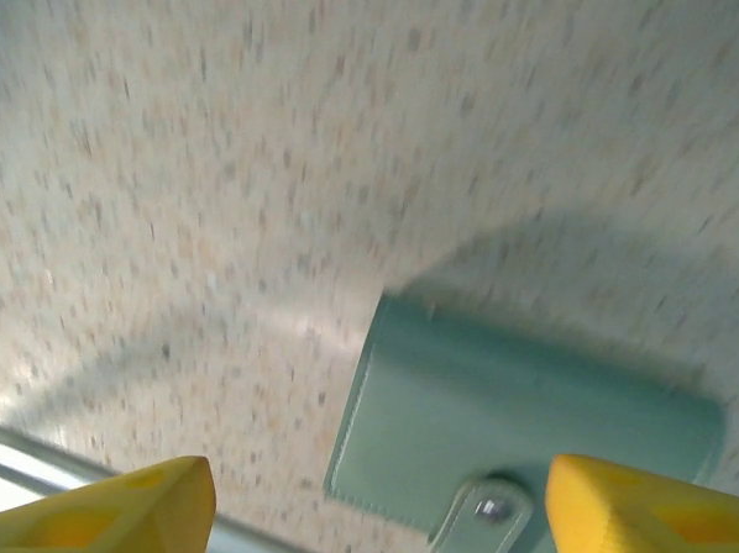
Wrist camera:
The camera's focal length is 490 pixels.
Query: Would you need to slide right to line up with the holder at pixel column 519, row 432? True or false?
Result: true
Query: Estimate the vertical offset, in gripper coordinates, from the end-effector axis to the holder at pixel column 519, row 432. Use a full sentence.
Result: The TCP, moving up or down in the tool frame to center on the holder at pixel column 519, row 432, needs to go 3.2cm down.
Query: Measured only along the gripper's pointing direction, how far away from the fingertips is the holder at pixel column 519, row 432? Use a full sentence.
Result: To be level with the holder at pixel column 519, row 432, the gripper must still advance 5.0cm.
